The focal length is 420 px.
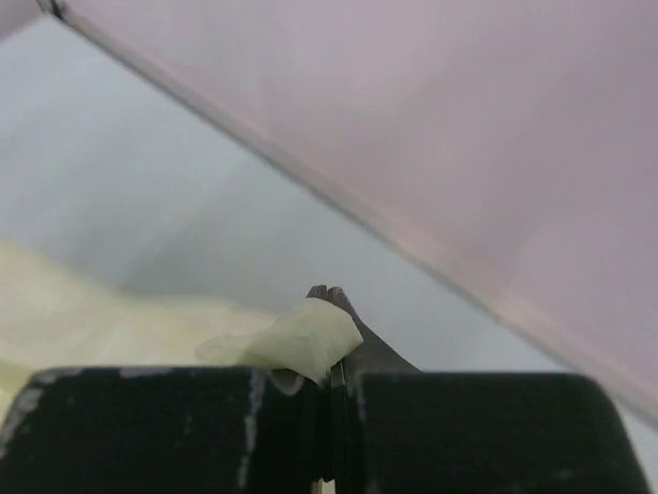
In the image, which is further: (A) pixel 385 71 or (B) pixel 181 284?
(B) pixel 181 284

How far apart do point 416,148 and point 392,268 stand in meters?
0.175

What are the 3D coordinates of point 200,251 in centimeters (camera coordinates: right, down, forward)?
(-15.3, 0.5, 50.0)

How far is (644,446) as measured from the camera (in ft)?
1.411

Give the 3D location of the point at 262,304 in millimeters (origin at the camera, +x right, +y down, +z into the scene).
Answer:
(-76, 66, 475)

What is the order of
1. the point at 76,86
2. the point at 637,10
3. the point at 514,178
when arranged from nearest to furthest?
the point at 637,10 < the point at 514,178 < the point at 76,86

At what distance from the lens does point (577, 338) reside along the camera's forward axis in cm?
41.6

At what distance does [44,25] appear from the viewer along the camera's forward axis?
665 millimetres

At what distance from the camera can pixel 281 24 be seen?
0.370 metres

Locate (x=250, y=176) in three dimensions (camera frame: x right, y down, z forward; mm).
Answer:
(-104, -93, 556)

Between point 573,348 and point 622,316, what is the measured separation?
8.1 cm

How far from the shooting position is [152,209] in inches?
20.59

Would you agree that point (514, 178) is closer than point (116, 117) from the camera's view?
Yes

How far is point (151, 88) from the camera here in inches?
24.45

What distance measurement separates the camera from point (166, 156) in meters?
0.563

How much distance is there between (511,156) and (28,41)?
73.6 centimetres

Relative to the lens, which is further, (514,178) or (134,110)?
(134,110)

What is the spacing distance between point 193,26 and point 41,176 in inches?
11.06

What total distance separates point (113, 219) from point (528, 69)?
47.1 cm

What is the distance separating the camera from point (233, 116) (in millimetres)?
528

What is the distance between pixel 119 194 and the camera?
20.86 inches

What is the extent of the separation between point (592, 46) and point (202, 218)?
427 millimetres

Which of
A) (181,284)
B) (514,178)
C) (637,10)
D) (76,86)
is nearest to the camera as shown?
(637,10)
